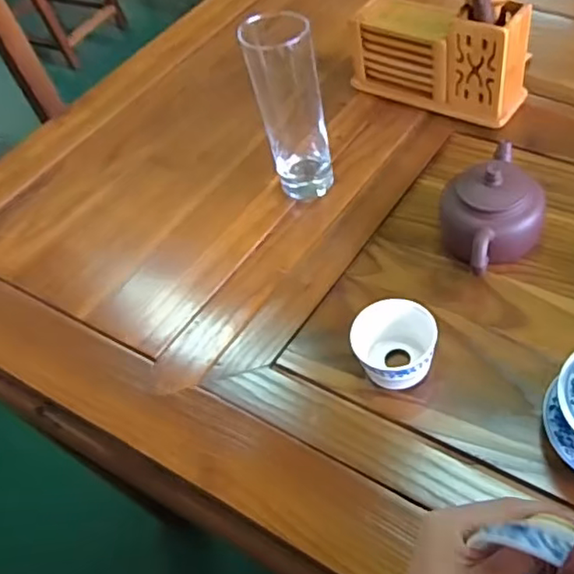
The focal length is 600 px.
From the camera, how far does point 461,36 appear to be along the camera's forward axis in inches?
24.56

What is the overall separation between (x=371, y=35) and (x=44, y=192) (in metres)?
0.406

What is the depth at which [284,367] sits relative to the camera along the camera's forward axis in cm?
51.5

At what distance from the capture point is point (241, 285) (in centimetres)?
58.4

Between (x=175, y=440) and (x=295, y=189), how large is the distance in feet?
0.983

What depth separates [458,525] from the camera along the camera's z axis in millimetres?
313

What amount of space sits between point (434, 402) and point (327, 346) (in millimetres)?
106

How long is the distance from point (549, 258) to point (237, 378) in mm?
300

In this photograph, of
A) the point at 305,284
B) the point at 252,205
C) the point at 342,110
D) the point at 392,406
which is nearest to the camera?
the point at 392,406

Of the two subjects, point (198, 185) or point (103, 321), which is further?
point (198, 185)

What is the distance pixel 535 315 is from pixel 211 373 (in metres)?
0.282

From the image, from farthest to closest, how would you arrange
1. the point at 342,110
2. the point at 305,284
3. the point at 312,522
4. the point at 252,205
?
the point at 342,110 → the point at 252,205 → the point at 305,284 → the point at 312,522

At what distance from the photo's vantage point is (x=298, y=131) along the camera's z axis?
2.077ft

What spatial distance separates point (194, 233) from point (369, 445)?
1.004 ft

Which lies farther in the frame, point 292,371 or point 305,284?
point 305,284

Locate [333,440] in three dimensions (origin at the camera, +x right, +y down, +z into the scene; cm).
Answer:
(3.8, 12.1, 46.4)

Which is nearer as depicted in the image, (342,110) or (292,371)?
(292,371)

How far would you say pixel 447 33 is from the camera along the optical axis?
63.6 centimetres

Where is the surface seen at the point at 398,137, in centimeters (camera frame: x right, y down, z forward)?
(12.9, -16.6, 68.5)

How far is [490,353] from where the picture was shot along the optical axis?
18.67 inches

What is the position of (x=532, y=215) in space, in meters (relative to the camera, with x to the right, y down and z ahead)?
(0.219, -0.064, 0.515)

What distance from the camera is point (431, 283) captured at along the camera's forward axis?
0.538 m

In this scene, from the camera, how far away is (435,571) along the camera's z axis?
12.04 inches
